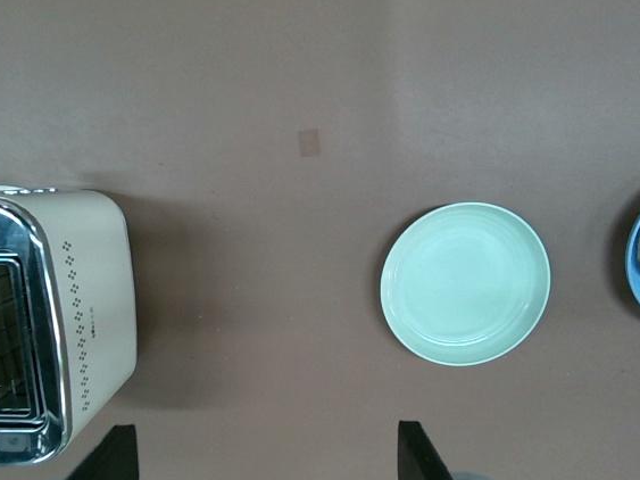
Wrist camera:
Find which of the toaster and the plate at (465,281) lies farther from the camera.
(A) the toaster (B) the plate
(B)
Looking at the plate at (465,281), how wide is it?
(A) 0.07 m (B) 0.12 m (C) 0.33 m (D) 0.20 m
(D)
